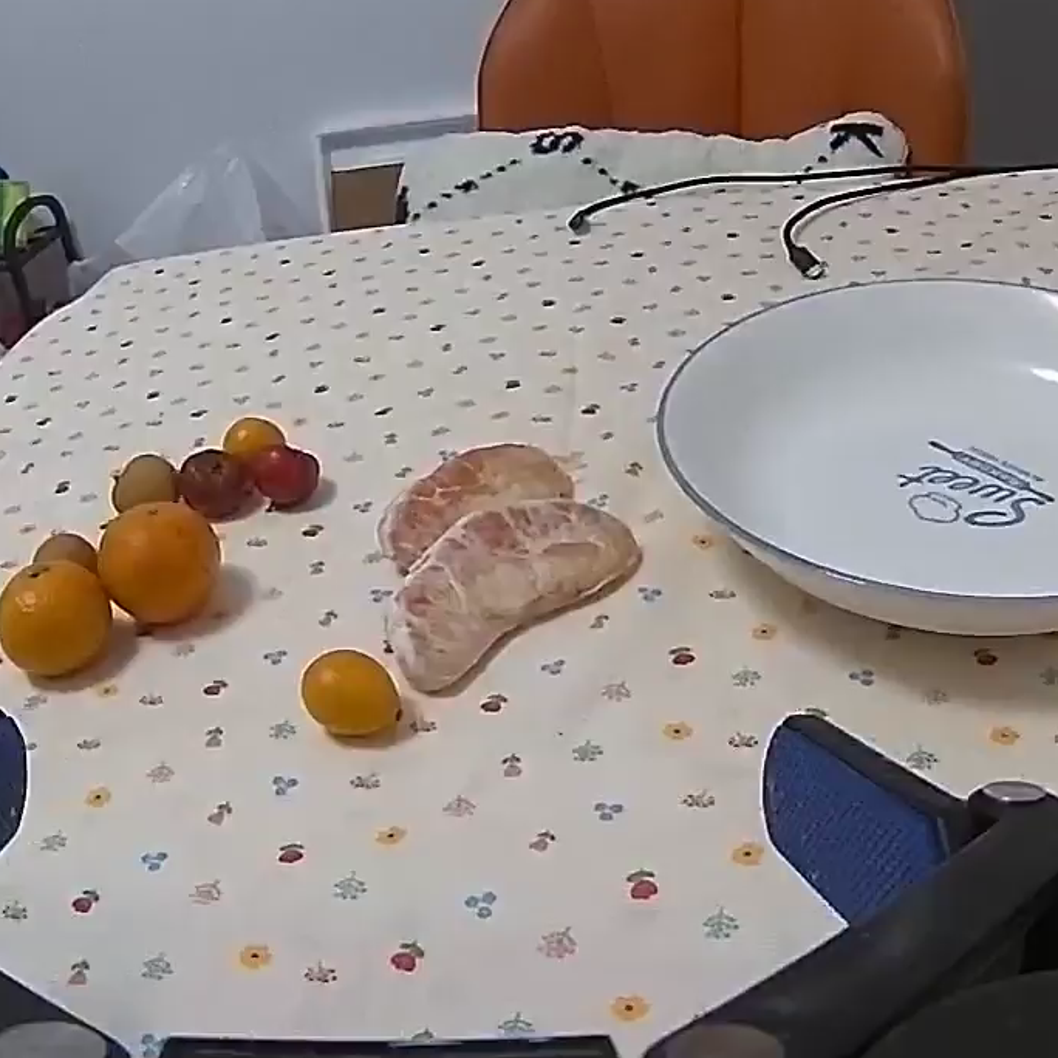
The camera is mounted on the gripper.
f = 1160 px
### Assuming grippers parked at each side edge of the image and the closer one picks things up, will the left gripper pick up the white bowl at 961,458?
No

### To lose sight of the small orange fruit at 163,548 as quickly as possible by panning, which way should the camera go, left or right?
Right

